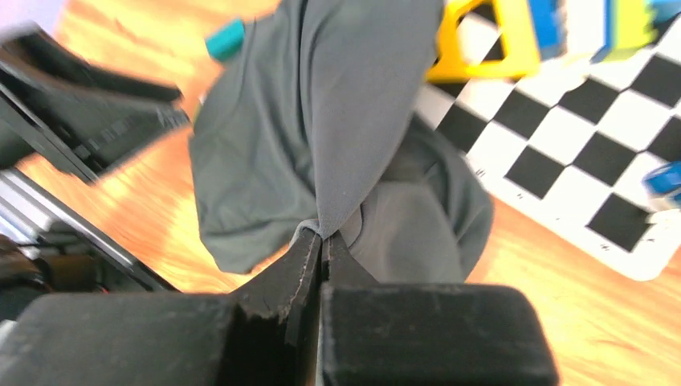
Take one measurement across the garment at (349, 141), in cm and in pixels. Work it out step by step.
Actual span ≈ 27.3 cm
Edge pixels: (190, 141), (446, 141)
Apparent span = 446 − 190 = 256 px
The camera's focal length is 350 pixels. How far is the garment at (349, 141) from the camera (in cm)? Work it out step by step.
Distance from the camera = focal length × actual span / apparent span = 350 × 27.3 / 256 = 37.3 cm
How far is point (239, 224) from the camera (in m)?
0.363
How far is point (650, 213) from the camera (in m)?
0.269
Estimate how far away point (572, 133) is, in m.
0.290
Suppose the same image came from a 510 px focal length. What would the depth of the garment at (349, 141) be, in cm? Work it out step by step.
Distance from the camera = focal length × actual span / apparent span = 510 × 27.3 / 256 = 54.4 cm
